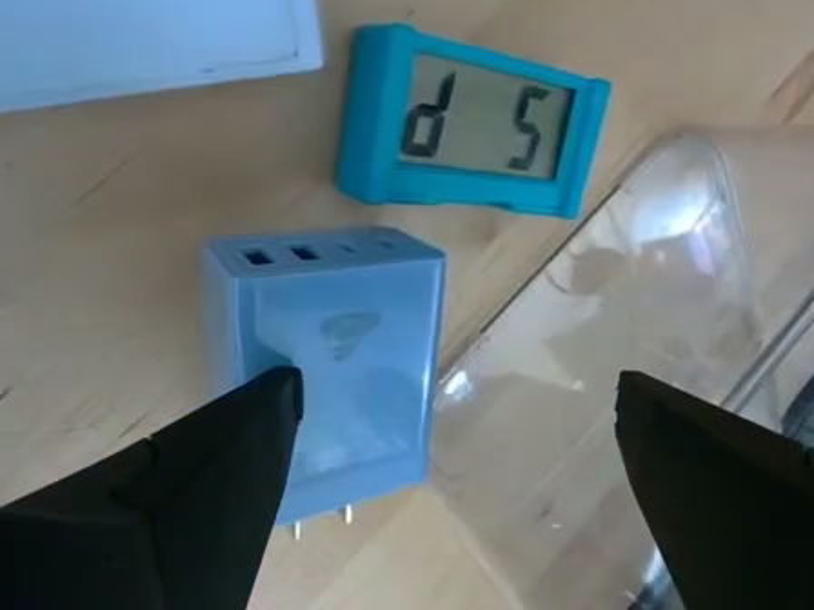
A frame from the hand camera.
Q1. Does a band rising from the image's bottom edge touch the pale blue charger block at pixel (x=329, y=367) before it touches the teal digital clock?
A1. yes

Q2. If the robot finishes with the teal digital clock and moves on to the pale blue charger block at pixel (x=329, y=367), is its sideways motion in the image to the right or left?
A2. left

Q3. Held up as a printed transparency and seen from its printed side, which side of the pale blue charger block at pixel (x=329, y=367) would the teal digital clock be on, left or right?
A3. right

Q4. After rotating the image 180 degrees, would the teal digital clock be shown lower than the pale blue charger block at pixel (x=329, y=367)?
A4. yes

